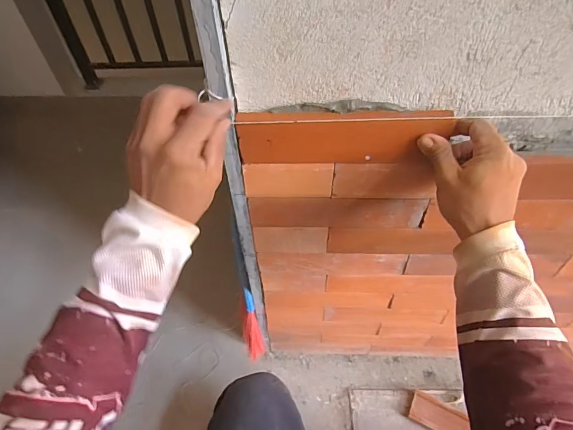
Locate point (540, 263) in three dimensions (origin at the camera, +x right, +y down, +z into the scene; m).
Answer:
(0.385, 0.075, 0.590)

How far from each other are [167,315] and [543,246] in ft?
2.59

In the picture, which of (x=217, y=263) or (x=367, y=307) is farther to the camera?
(x=217, y=263)

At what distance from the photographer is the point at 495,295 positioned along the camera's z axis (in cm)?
35.0

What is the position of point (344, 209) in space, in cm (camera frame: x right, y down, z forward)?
(7.7, -0.7, 50.7)

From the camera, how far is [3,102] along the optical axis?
4.347 feet

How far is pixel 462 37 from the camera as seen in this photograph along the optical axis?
0.36m

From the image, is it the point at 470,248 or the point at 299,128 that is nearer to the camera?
the point at 470,248

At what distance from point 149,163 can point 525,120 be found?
1.309 feet

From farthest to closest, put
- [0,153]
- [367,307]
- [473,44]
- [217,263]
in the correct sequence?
[0,153] > [217,263] > [367,307] > [473,44]

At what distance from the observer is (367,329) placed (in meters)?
0.82

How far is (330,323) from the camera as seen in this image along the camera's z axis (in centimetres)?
78.8

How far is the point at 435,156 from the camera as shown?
0.40 metres

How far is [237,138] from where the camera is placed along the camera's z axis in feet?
1.39

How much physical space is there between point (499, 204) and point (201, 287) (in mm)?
884

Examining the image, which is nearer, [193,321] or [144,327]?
[144,327]

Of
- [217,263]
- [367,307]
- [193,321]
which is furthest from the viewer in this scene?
[217,263]

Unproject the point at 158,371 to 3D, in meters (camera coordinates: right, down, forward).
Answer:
(-0.307, 0.375, 0.903)

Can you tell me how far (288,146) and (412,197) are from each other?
0.567 ft

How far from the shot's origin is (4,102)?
1.32m

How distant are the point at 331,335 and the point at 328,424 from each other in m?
0.19

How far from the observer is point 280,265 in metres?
0.62

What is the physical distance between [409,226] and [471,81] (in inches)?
7.96
